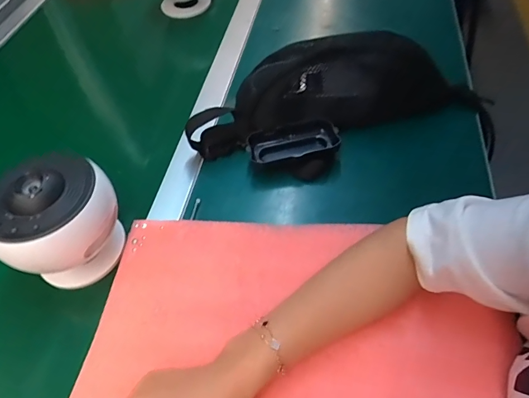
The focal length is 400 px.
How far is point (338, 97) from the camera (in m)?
0.450
